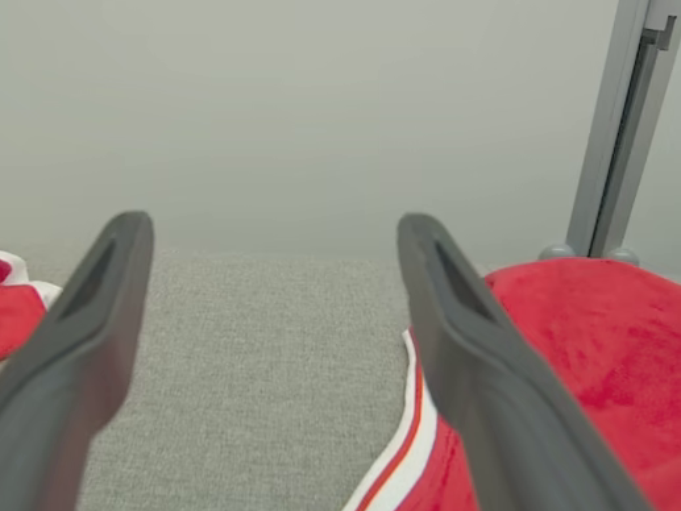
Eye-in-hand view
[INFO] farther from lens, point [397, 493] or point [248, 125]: point [248, 125]
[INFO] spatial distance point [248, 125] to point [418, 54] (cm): 19.9
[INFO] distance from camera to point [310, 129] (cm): 70.3
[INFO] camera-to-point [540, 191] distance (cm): 73.5
